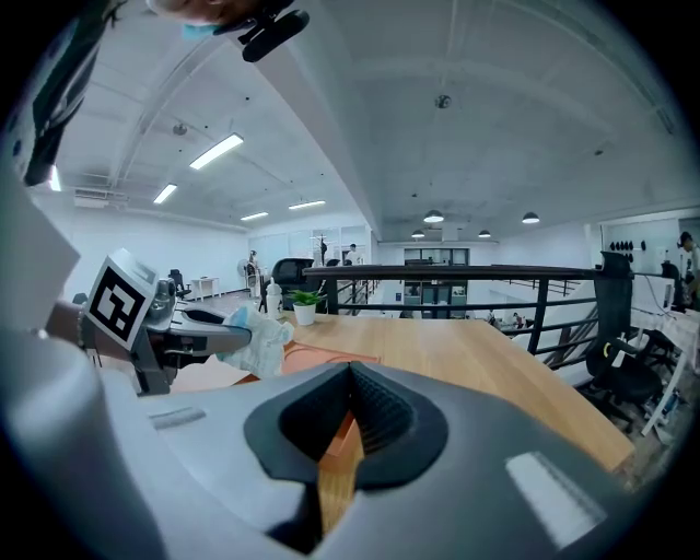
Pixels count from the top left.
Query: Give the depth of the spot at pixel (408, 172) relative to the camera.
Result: Approx. 12.0 ft
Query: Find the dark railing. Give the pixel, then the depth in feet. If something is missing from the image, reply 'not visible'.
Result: (493, 273), 2.6 ft
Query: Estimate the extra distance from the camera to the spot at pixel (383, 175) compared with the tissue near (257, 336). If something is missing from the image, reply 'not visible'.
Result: Approx. 12.1 ft
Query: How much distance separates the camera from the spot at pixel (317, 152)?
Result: Approx. 10.7 ft
